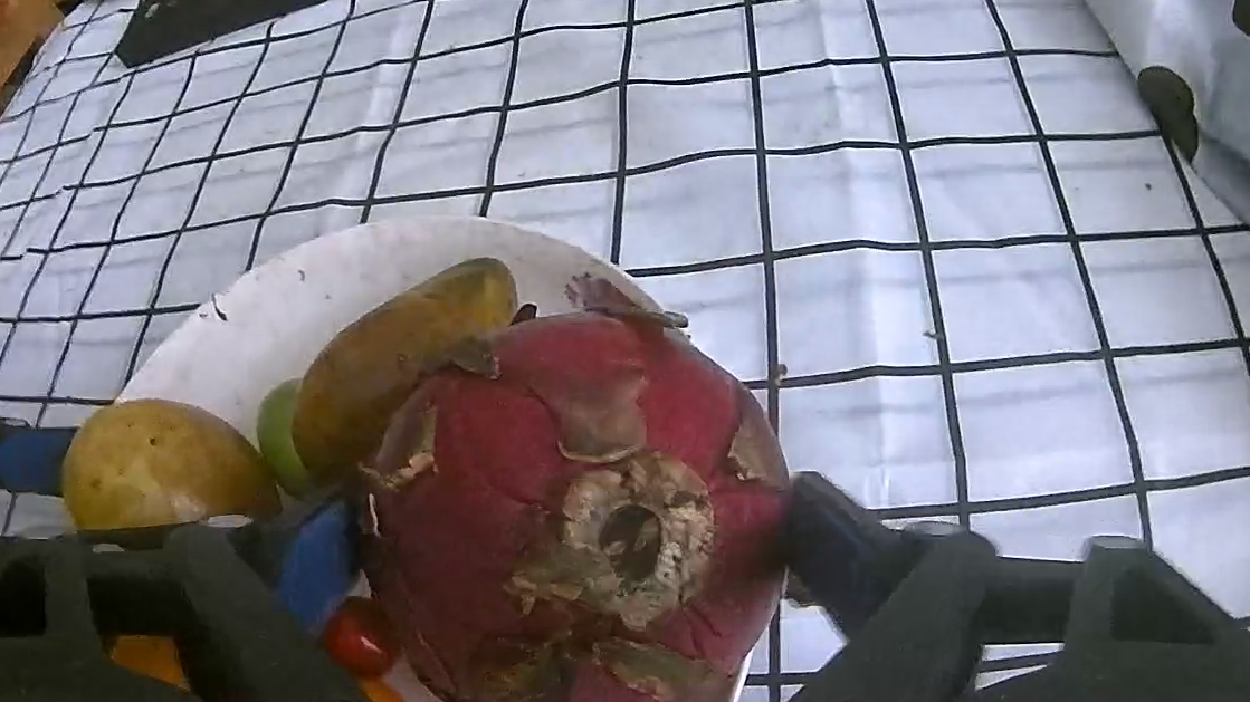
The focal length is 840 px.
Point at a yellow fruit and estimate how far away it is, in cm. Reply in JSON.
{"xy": [148, 461], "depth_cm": 18.7}
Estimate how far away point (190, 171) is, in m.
0.342
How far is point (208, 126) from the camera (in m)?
0.358
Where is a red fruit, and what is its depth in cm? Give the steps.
Pixel: (576, 496)
Edge pixels: (370, 508), (783, 508)
Span in pixels = 783 − 370 = 413 px
Actual span ≈ 6.0 cm
Depth = focal length × actual span / span in pixels = 840 × 6.0 / 413 = 12.2 cm
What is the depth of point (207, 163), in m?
0.341
